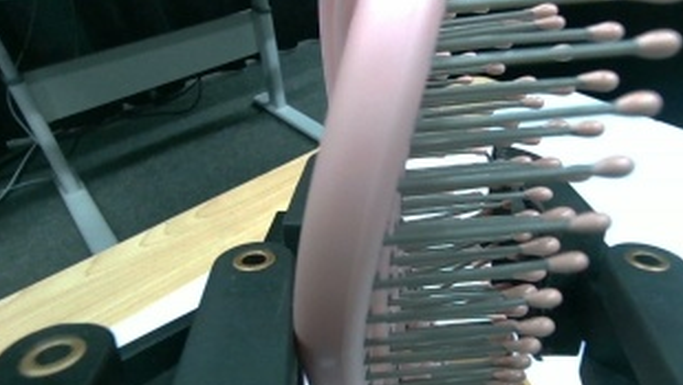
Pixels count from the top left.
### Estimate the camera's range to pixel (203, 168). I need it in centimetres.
164 cm.

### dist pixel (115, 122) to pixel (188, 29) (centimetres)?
55 cm.

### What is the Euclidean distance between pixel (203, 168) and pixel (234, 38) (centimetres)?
46 cm.

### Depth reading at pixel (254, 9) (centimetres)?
164 cm.

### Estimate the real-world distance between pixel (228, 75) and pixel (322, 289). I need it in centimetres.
227 cm.

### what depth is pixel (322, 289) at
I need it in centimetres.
6 cm.

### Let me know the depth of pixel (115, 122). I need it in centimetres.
192 cm.

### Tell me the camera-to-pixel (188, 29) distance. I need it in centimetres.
159 cm.

